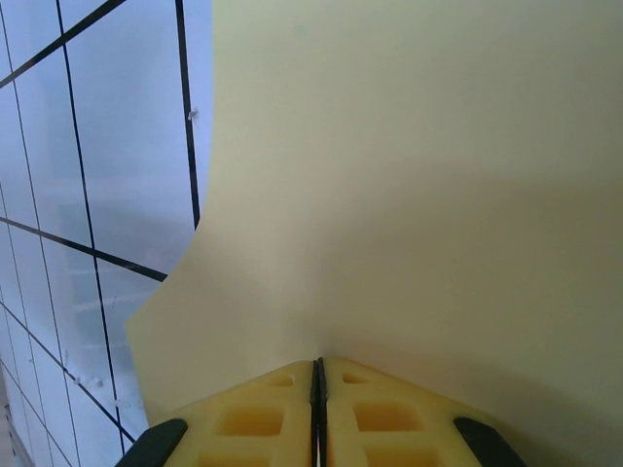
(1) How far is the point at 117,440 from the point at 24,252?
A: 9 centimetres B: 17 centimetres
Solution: B
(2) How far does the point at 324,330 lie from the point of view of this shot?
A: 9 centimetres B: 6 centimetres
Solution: A
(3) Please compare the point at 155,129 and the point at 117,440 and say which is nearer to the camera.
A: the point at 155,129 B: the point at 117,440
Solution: A
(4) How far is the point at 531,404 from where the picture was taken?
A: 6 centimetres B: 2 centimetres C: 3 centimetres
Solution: A
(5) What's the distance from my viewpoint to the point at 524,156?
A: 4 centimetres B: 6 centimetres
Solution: B
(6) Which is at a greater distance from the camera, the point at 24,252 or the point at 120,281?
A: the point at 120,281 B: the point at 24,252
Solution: B
